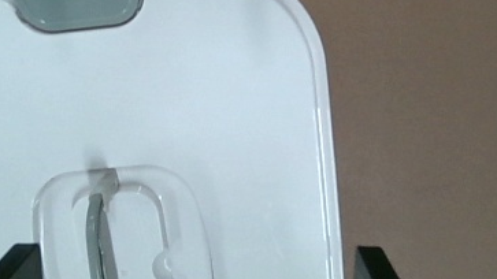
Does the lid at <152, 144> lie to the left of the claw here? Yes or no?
Yes.
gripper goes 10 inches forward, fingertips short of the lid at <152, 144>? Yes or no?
No.
